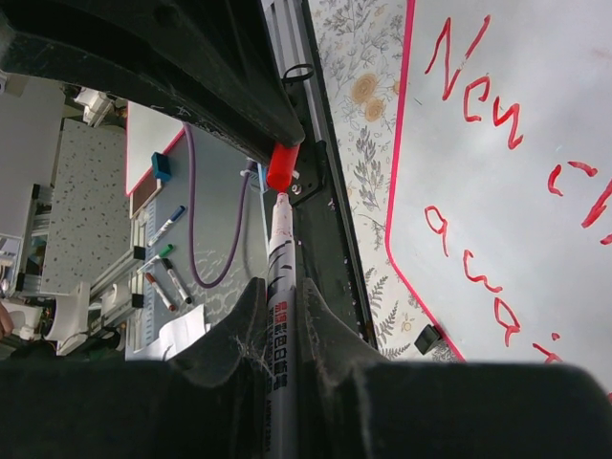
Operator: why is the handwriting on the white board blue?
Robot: the handwriting on the board is actually red, not blue.
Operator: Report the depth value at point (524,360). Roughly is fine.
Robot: Its depth is about 259 mm.
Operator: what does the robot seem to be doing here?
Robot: handling a marker, maybe its cap
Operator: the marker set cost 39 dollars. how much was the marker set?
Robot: the marker set was 39 dollars.
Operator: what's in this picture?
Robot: a black gripper is near a white marker with a red tip end, with a whiteboard covered in red writing on one side and more markers on a grey surface on the other.
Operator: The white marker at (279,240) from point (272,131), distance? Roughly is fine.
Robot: I get 57 mm.
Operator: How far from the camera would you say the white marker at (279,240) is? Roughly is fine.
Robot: The white marker at (279,240) sits about 159 mm away.
